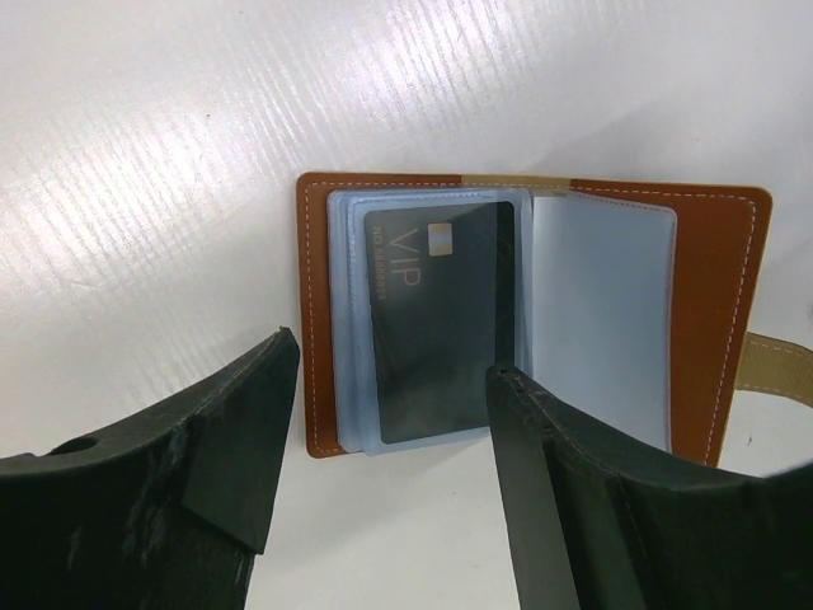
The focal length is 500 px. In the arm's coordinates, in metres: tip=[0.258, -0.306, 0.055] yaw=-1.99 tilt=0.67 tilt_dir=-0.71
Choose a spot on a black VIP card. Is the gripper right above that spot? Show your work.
Black VIP card: pixel (438, 261)
Spot straight below the gripper: (375, 349)
Gap right in the image ≈ 0.023 m
Gap up in the image ≈ 0.030 m
Image right, in the arm's axes = (cos(yaw), sin(yaw)) = (cos(-1.99), sin(-1.99)) = (-0.407, -0.913)
Image up, in the arm's axes = (-sin(yaw), cos(yaw)) = (0.913, -0.407)
Move = gap right × image right + gap up × image up = 0.023 × (-0.407, -0.913) + 0.030 × (0.913, -0.407) = (0.018, -0.033) m
Target = tip + move = (0.258, -0.306) + (0.018, -0.033) = (0.276, -0.339) m
Distance to move = √(0.018² + (-0.033)²) = 0.038 m
Lined up (within 0.02 m)? 0.038 ≥ 0.02, so no
